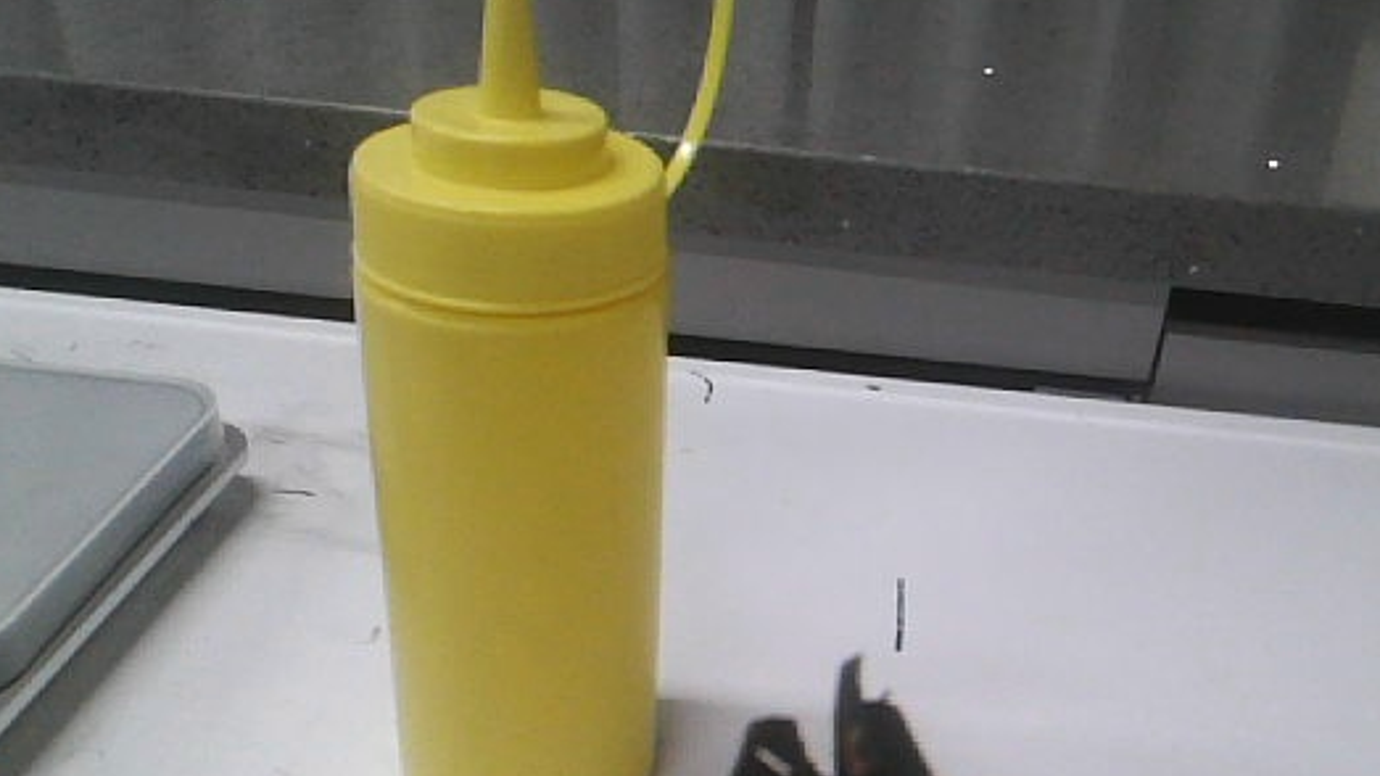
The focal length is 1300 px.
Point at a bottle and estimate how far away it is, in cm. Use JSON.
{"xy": [510, 476], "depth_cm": 25.6}
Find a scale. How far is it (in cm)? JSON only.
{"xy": [75, 502], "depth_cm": 35.9}
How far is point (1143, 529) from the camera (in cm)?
46.0
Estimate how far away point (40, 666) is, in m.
0.33
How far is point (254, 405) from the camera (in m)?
0.49
